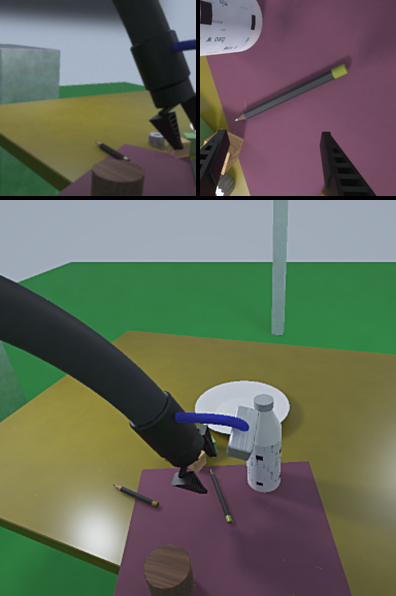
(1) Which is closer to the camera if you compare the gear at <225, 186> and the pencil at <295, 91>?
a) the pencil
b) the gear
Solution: a
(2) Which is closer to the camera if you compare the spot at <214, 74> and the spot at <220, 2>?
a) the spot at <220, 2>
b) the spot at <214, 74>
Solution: a
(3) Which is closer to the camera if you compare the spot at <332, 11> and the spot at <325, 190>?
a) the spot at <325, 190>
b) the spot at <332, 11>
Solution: b
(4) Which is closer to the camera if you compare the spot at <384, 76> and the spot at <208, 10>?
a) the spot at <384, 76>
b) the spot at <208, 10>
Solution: b
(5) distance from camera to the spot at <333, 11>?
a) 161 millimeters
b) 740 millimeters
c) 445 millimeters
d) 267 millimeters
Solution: a
